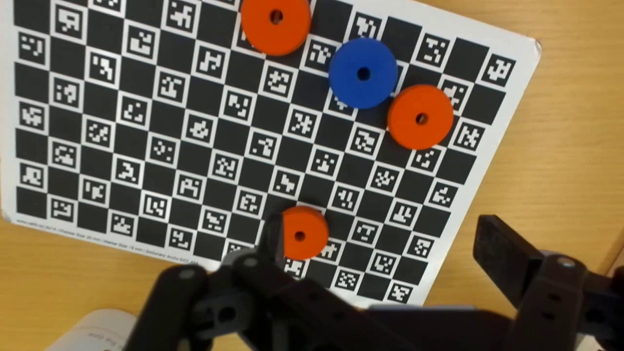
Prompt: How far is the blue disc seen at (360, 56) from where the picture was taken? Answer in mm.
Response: Around 193 millimetres

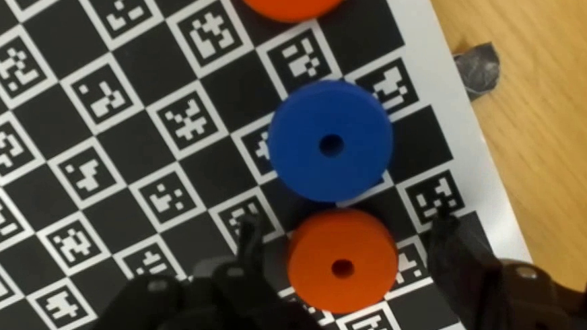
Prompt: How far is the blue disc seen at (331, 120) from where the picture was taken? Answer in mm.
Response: Around 145 millimetres

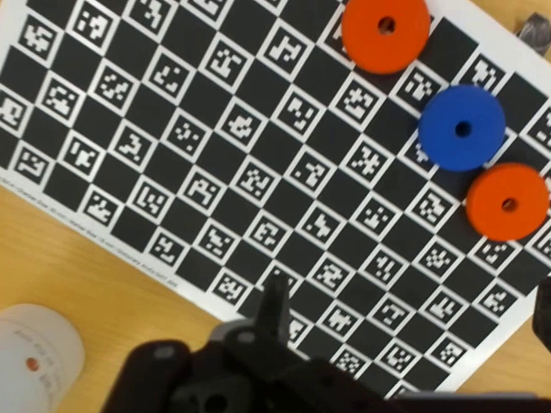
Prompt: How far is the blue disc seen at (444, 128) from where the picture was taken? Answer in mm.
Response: Around 204 millimetres

